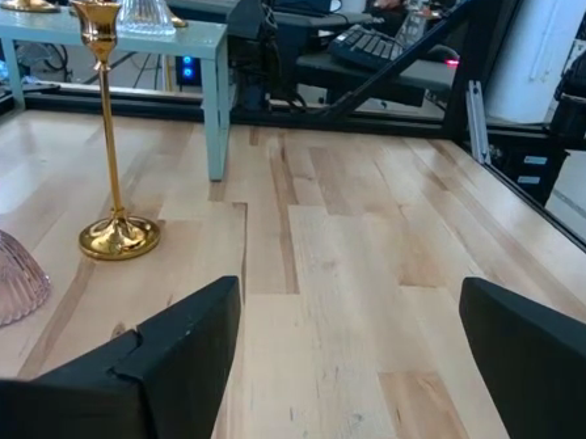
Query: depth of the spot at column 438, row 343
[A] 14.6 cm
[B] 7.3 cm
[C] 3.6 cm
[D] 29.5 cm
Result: D
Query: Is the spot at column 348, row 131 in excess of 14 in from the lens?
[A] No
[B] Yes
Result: B
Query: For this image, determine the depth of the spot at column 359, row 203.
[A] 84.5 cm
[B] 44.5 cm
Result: B
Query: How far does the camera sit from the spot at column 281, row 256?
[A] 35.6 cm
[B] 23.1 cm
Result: A
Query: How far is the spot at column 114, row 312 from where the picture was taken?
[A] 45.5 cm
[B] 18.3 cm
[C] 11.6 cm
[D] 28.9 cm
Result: D
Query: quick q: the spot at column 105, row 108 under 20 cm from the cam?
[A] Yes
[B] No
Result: B
